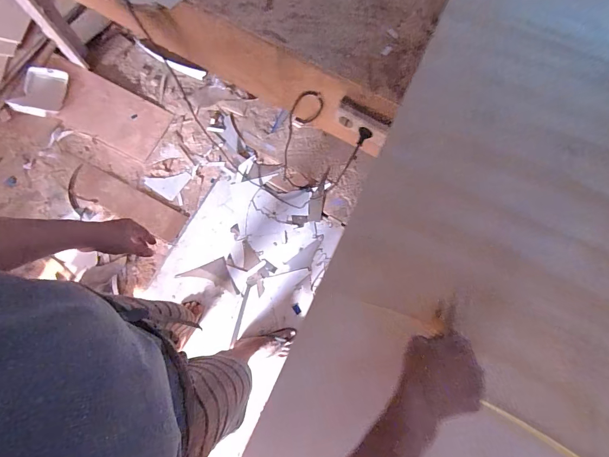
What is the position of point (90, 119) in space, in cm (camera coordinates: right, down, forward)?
(-95.5, -48.6, 145.0)

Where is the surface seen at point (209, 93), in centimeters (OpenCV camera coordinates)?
(-43.4, -61.7, 148.5)

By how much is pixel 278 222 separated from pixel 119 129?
2.747 feet

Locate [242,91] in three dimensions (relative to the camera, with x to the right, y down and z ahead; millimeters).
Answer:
(-286, -623, 1489)

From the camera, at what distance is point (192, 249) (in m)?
1.376

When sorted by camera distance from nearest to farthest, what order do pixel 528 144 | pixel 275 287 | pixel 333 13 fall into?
pixel 528 144 < pixel 333 13 < pixel 275 287

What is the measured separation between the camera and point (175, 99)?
58.69 inches

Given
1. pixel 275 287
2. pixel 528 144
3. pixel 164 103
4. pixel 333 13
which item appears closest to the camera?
pixel 528 144

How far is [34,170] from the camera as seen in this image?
1.389 meters

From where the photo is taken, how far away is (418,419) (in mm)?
378

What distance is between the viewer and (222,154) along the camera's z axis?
4.787ft

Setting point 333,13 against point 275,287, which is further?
point 275,287

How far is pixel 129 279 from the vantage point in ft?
4.321

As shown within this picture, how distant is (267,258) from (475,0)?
1059 millimetres

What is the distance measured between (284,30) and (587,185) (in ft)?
2.143

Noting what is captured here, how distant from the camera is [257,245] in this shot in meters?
1.389

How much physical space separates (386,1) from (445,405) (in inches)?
31.36

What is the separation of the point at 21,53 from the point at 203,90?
29.21 inches

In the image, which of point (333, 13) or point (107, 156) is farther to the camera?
point (107, 156)

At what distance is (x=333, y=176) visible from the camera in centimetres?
143.3

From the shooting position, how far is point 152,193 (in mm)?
1435

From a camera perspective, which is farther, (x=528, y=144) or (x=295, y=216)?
(x=295, y=216)

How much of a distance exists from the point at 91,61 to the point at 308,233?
1.258 meters
